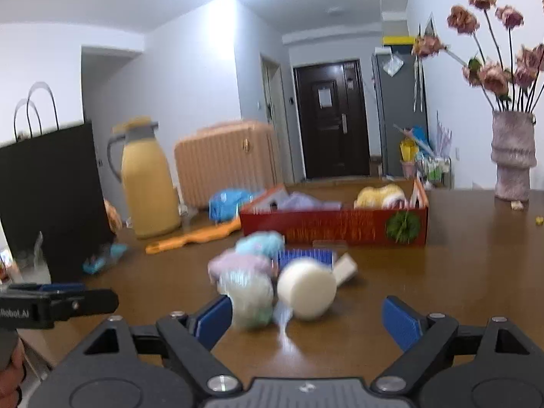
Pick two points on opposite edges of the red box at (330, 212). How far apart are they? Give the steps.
Actual span ~ 31.7 cm
Opposite edges: (239, 212), (428, 212)
Apparent span = 428 - 239 = 189 px
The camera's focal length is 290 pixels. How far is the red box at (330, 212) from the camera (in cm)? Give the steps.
Depth = focal length * actual span / apparent span = 290 * 31.7 / 189 = 48.6 cm
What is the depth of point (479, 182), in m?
1.404
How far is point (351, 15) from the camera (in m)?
3.322
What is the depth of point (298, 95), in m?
4.577
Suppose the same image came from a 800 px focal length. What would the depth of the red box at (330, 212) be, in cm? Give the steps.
Depth = focal length * actual span / apparent span = 800 * 31.7 / 189 = 134.2 cm
